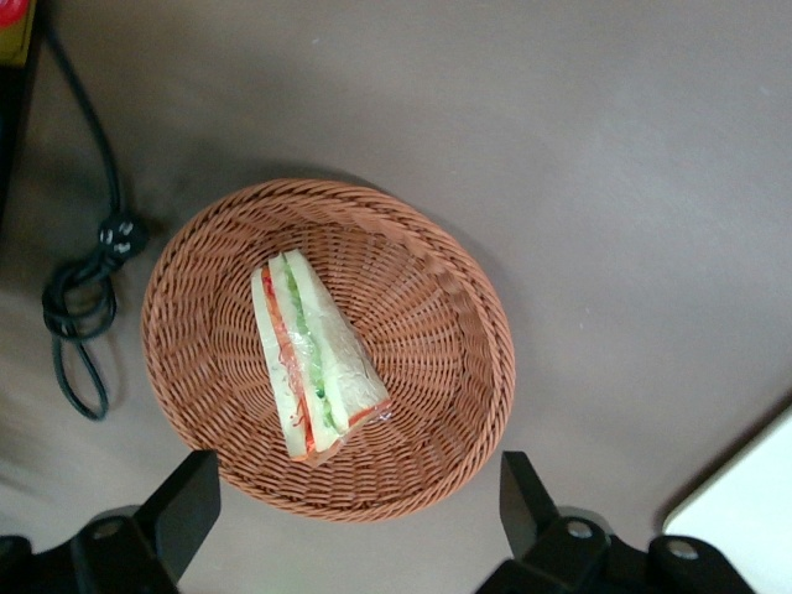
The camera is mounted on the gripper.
wrist cam up-down from the tool axis to the reddish-brown woven basket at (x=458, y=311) (cm; use signs: + is up) ... +1
the reddish-brown woven basket left or right of hand ... right
fingertips to the sandwich (cm) ... 16
tool tip to the reddish-brown woven basket along axis (cm) ... 22
